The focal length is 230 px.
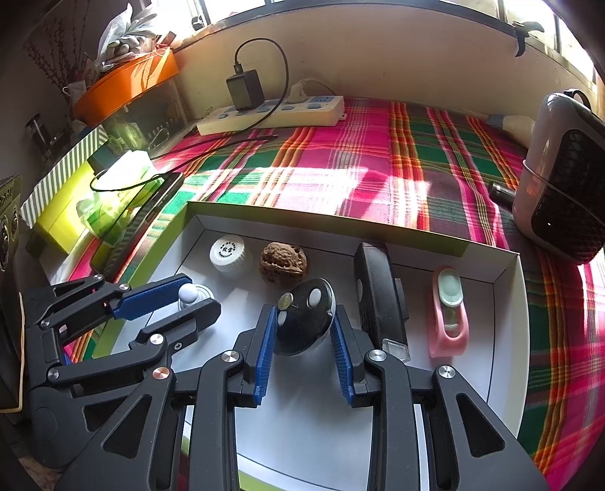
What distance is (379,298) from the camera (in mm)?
106

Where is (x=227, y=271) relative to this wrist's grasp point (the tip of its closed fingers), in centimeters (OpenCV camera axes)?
(-5.1, -2.4, 2.3)

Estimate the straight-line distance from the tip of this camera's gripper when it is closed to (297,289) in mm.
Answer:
21

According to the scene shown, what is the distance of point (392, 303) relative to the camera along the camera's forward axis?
103 millimetres

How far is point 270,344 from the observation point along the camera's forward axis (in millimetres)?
96

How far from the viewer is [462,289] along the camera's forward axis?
0.405 ft

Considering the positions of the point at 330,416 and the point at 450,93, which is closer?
the point at 330,416

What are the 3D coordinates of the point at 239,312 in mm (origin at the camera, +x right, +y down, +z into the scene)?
(-40, 39, 145)

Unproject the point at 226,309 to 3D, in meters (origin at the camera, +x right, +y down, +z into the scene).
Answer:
(-0.050, 0.038, 0.148)

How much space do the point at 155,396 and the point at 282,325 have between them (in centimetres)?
7.3

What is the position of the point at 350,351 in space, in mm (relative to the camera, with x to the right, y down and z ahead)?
(19, 37, 81)

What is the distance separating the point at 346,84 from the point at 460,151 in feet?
0.799

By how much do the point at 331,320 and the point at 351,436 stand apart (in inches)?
2.63

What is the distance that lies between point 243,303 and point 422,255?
0.117m

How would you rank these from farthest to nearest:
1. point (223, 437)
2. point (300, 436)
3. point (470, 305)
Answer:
point (470, 305), point (300, 436), point (223, 437)

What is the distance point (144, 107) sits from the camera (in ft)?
1.068

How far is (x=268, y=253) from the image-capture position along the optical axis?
0.136m

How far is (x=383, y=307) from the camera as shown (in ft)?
0.338

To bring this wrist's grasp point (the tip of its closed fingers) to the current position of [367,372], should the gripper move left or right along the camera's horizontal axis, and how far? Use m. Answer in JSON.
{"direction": "right", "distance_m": 0.023}

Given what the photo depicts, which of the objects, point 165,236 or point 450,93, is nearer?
point 165,236

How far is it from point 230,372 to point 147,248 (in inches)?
7.81

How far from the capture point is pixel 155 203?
23.0 cm

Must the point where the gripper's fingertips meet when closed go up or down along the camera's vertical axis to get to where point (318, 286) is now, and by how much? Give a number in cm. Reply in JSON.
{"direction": "up", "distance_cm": 2.0}

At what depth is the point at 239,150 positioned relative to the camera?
0.289m

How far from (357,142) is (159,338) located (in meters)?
0.269

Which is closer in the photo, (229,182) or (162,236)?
(162,236)

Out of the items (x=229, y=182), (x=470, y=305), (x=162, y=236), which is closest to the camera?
(x=470, y=305)
